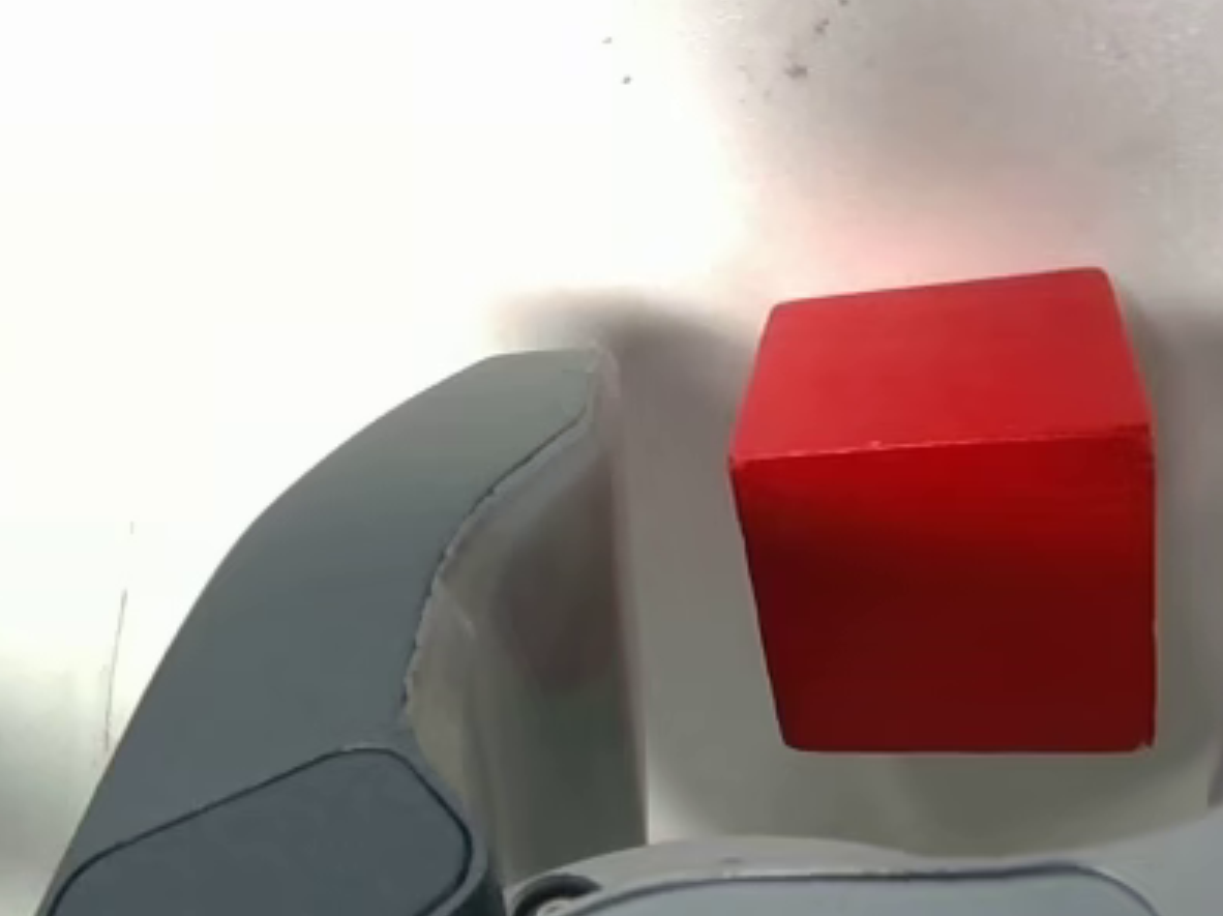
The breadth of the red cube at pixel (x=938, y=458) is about 1.5 inches.
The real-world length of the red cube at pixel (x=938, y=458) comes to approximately 2.1 inches.
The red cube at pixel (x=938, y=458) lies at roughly 4.3 inches from the camera.
